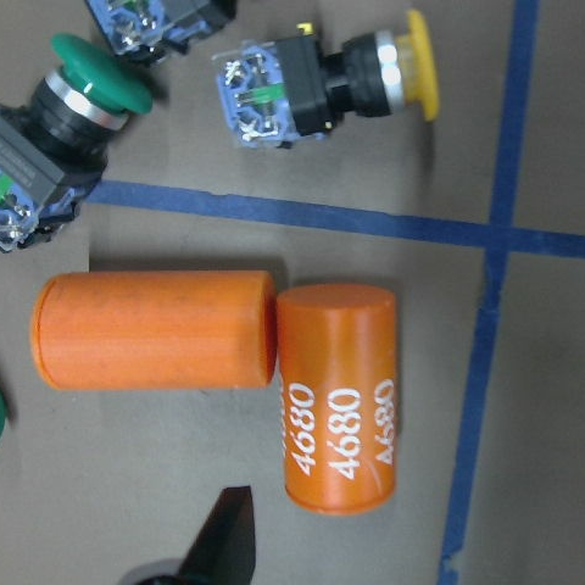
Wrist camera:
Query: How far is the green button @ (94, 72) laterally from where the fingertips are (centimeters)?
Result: left by 11.2 centimeters
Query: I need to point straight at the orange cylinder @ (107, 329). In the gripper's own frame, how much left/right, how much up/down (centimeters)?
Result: left by 11.0 centimeters; up by 4.0 centimeters
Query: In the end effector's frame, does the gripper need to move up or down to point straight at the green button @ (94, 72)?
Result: up
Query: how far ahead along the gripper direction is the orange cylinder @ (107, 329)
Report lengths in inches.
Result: 1.9 inches
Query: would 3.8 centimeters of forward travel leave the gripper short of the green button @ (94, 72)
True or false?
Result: true
